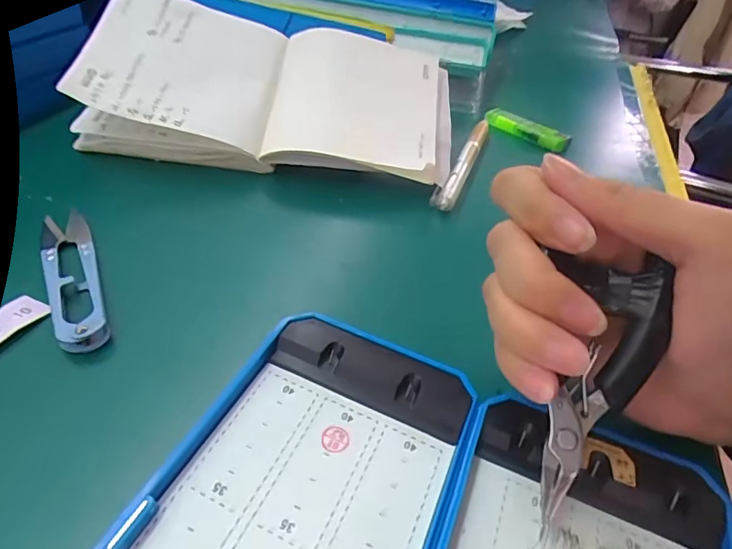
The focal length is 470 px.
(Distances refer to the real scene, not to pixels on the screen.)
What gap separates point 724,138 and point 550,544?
0.892 m

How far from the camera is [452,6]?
0.518m

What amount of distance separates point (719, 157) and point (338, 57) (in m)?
0.770

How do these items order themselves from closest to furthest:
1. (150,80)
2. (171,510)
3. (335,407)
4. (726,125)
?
(171,510)
(335,407)
(150,80)
(726,125)

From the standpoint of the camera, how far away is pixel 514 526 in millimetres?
157

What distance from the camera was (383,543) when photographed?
14.9 centimetres

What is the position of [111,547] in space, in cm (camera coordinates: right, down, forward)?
(-7.2, 7.8, 13.5)

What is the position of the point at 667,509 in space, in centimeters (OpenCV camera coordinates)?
(10.2, 8.0, 16.1)

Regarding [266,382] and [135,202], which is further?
[135,202]

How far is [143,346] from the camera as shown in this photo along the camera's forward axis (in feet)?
1.044

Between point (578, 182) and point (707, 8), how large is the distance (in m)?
1.400

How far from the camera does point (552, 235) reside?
0.158 metres

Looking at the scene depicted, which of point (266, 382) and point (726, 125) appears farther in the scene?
point (726, 125)

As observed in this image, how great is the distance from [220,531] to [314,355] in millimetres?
71

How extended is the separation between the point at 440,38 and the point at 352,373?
0.416 meters

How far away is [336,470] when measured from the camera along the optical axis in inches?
6.50

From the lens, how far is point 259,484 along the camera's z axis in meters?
0.159

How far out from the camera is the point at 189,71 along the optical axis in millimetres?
317

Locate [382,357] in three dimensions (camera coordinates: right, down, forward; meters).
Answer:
(0.007, 0.034, 0.197)

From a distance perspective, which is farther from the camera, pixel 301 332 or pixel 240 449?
pixel 301 332

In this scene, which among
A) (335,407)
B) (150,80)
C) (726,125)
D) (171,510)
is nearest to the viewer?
(171,510)

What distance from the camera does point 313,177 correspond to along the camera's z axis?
312 mm

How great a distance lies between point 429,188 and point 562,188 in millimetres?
154
